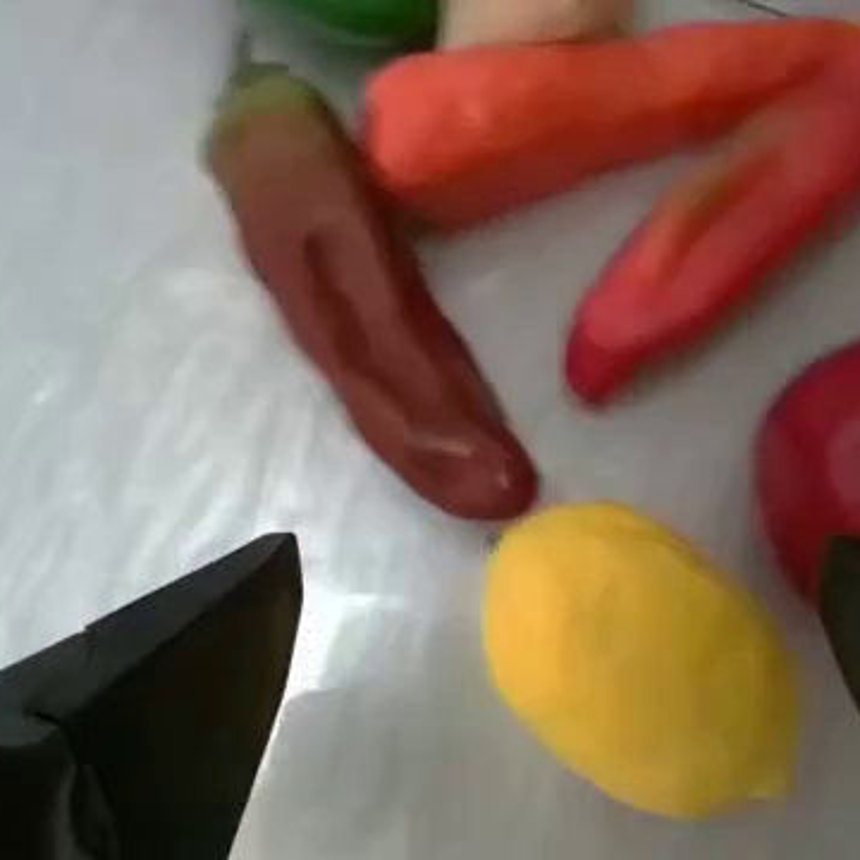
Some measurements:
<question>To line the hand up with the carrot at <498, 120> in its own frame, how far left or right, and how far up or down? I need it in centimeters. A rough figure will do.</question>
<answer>1 centimeter to the left, 6 centimeters up.</answer>
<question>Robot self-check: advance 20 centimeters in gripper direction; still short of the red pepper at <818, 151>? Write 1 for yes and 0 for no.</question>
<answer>0</answer>
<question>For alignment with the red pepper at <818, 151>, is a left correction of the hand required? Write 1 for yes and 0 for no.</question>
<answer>0</answer>
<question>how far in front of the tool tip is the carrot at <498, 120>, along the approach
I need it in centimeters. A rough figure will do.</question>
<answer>Approx. 11 centimeters.</answer>
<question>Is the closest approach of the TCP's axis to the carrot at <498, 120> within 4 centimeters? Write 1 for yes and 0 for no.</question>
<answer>0</answer>
